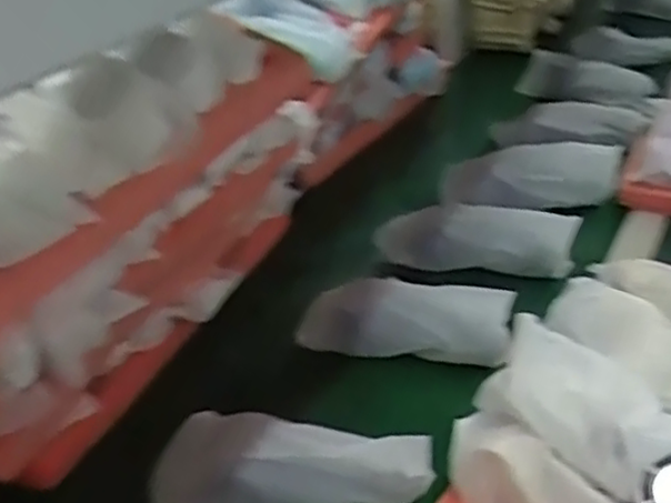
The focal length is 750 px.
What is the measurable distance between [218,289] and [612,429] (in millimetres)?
430

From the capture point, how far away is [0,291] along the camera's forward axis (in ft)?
1.70

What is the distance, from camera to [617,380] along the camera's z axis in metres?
0.47

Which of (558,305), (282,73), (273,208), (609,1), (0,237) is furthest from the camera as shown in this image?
(609,1)

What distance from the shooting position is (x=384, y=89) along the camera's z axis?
1.09 metres

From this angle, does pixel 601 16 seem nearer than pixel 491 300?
No

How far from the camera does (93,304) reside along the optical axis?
56.1 centimetres

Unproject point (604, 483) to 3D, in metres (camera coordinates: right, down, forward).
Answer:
(0.171, 0.147, 0.448)

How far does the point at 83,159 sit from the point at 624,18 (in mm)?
1239

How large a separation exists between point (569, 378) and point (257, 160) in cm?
36.5

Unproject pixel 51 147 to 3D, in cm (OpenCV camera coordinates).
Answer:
(-20.2, -7.3, 56.9)

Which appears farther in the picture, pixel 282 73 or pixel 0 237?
pixel 282 73

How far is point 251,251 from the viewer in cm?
89.4

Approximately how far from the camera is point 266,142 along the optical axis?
2.346ft

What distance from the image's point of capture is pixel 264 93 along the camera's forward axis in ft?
2.26

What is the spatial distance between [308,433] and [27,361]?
0.658 ft

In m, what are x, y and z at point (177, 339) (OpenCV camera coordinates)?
(-0.146, 0.083, 0.708)

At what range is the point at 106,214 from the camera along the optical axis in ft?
1.81

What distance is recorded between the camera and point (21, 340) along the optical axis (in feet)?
1.75

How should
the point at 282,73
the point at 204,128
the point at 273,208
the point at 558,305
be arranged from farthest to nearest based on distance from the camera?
the point at 273,208
the point at 282,73
the point at 204,128
the point at 558,305

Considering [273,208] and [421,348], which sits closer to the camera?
[421,348]

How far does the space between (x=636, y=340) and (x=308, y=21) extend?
0.61m

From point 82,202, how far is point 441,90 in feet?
2.46
